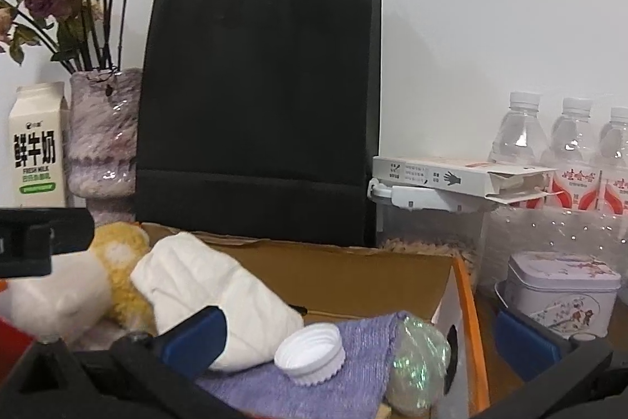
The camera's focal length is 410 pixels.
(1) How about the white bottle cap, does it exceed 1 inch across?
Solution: yes
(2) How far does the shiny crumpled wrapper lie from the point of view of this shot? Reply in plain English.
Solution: I'd estimate 9.0 inches.
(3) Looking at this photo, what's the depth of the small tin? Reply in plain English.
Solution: Looks like 13.1 inches.
